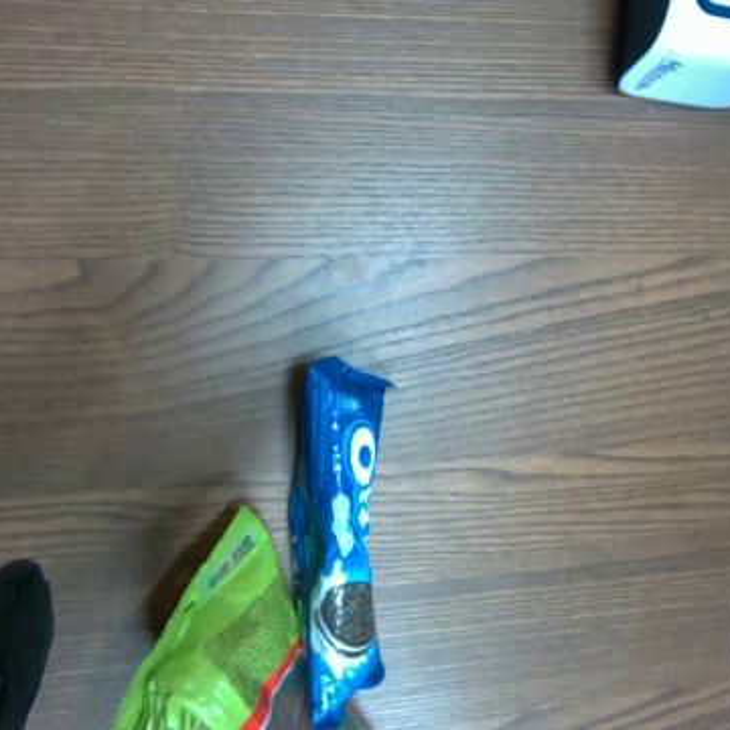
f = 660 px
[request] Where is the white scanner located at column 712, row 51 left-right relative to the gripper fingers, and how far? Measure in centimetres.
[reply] Right 17.2 centimetres.
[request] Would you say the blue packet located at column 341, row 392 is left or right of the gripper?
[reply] Left.
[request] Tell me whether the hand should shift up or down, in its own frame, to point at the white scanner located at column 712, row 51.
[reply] Up.
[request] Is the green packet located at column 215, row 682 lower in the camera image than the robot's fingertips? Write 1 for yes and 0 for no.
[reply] 1.
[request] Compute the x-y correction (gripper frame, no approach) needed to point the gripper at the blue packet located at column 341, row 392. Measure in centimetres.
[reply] Left 2.3 centimetres and down 8.5 centimetres.
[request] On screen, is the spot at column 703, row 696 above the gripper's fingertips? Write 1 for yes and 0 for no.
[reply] 0.
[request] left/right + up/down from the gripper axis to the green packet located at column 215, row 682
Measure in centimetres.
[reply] Left 7.9 centimetres and down 19.0 centimetres.
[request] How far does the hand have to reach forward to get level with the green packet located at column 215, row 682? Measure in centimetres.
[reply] About 13.5 centimetres.
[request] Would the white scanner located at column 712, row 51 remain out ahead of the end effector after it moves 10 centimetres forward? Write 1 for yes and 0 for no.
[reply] 1
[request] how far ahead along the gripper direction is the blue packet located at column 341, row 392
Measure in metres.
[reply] About 0.221 metres.
